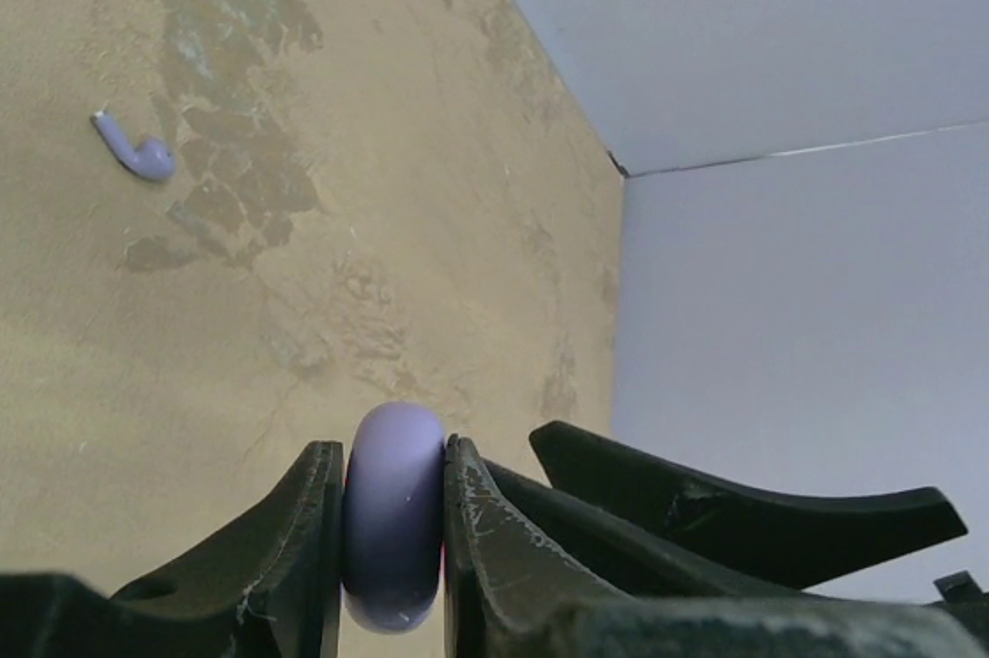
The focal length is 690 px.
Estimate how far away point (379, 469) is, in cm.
13.5
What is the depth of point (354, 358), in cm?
36.9
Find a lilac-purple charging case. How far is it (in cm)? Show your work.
Location: (393, 519)
Edges: (390, 632), (395, 402)
Size in the image = √((395 − 390)² + (632 − 402)²) = 230 px
True size ≈ 4.6 cm
Distance = focal length × true size ÷ size in the image = 690 × 4.6 ÷ 230 = 13.8 cm
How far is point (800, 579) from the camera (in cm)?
20.1
